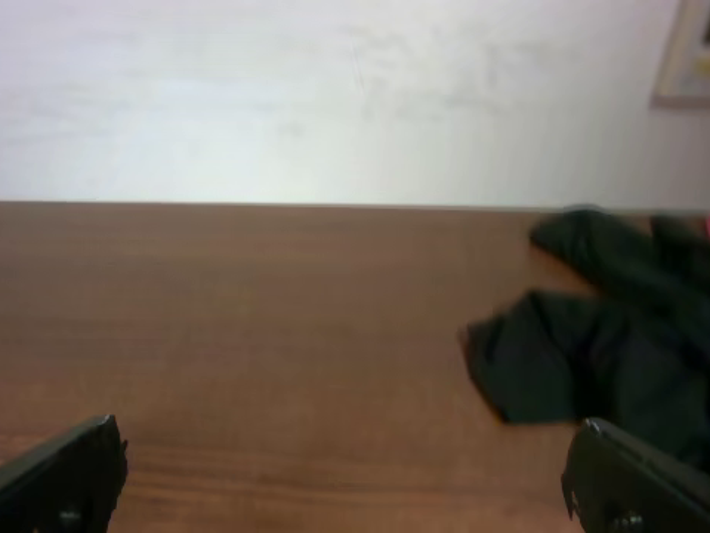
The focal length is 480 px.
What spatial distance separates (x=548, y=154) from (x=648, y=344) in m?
0.33

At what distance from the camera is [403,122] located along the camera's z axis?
577 millimetres

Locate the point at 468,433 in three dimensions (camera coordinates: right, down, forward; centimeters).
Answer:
(7.3, 10.8, 31.1)

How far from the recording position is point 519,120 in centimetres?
57.2

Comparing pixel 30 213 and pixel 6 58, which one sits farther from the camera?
pixel 30 213

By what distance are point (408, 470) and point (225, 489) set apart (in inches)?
4.25

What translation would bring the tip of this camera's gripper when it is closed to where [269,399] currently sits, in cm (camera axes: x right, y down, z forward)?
(-5.8, 5.8, 24.1)

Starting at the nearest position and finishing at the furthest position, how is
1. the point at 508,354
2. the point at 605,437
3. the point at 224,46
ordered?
the point at 605,437 → the point at 508,354 → the point at 224,46

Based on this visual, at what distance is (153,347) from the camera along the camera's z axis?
1.257ft

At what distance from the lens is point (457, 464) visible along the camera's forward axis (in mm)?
291

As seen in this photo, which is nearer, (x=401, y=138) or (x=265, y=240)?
(x=265, y=240)

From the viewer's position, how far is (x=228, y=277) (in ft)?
1.56

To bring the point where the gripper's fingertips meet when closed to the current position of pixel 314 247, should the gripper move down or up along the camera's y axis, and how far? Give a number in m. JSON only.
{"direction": "up", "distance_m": 0.055}

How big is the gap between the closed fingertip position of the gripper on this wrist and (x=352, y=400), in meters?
0.25

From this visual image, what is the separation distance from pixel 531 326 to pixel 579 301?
4.2 centimetres

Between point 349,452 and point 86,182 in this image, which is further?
point 86,182

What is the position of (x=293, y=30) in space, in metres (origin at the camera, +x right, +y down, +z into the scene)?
(-0.068, -0.261, 0.527)

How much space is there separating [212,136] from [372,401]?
0.41m

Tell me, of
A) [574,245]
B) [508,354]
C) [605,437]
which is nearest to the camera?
[605,437]

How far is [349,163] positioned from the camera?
60.5 centimetres

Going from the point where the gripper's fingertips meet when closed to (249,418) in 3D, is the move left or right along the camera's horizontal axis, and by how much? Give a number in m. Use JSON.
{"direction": "left", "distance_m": 0.069}

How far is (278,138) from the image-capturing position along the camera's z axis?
1.935 ft

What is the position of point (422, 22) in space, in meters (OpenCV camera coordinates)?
(0.073, -0.265, 0.521)

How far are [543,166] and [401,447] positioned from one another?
0.43m

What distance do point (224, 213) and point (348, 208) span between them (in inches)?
6.27

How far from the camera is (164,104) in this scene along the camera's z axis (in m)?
0.57

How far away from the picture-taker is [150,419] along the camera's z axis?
0.32 m
